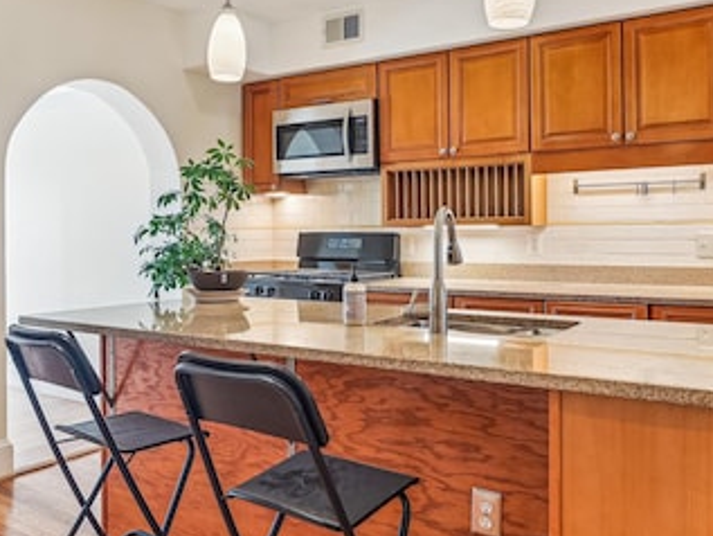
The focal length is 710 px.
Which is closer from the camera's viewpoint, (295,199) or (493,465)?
(493,465)

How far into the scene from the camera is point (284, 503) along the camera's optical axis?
5.03 feet

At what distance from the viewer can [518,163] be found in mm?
3875

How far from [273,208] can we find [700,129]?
2.80 m

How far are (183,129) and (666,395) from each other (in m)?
3.62

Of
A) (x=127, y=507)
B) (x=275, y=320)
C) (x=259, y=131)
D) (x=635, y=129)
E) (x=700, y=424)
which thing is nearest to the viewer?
(x=700, y=424)

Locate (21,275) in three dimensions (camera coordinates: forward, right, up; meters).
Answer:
(5.51, -2.66, -0.06)

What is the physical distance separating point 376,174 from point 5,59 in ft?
7.13

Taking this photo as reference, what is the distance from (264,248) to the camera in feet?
16.6

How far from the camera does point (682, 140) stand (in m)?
3.41

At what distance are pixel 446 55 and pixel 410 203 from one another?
87 centimetres

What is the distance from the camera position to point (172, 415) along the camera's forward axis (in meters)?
2.46

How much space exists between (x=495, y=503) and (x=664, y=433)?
0.56 m

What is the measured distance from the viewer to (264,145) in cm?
473

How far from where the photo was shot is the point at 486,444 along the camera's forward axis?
1803mm

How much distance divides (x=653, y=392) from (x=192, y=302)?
1851mm

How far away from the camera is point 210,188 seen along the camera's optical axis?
4507 millimetres

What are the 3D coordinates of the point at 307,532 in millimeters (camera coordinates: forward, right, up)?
(2144, -153, -800)

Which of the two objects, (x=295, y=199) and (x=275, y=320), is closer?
(x=275, y=320)

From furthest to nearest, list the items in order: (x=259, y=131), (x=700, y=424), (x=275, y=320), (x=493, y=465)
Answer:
(x=259, y=131) → (x=275, y=320) → (x=493, y=465) → (x=700, y=424)

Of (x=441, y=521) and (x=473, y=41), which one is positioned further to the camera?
(x=473, y=41)

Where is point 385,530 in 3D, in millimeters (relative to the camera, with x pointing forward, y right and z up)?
(1975, 78, -727)

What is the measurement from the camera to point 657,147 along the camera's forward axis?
11.4 feet
